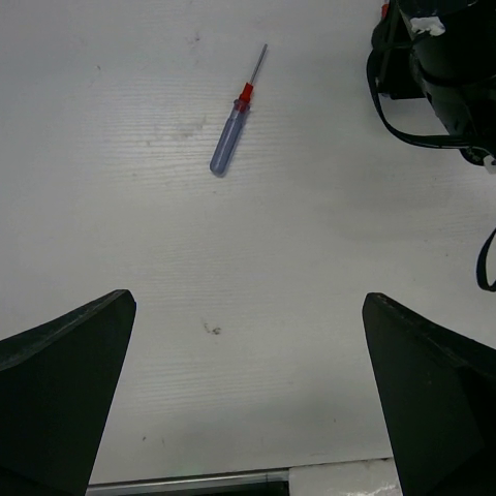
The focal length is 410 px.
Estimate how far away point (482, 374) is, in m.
0.072
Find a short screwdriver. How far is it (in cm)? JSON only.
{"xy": [236, 123], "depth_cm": 36.6}
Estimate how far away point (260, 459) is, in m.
0.383
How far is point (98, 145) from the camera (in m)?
0.371
